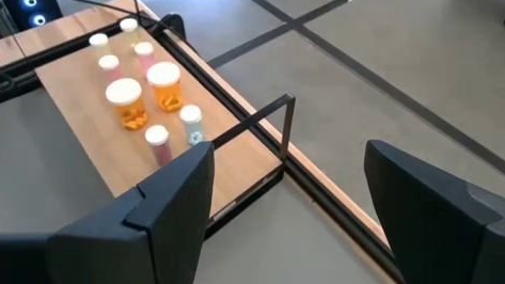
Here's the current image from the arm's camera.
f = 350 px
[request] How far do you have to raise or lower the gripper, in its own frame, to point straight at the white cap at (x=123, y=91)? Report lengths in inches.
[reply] Go 3.7 in down.
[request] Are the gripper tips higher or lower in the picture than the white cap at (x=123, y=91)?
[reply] In the picture, the gripper tips appear lower than the white cap at (x=123, y=91).
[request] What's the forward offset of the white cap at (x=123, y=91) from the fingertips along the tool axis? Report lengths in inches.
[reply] 13.4 in more.
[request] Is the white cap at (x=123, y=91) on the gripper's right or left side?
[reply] Should be left.
